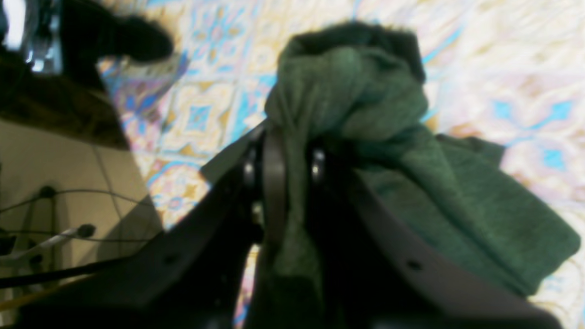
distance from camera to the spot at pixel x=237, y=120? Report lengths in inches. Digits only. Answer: 10.2
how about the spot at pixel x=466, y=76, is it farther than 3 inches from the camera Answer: Yes
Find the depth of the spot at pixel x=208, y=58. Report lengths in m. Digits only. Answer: 0.280
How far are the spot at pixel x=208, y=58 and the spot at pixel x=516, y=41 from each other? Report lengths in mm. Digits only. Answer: 257
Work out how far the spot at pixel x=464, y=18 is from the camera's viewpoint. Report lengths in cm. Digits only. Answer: 19.6
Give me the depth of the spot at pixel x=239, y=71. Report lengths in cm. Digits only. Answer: 26.4
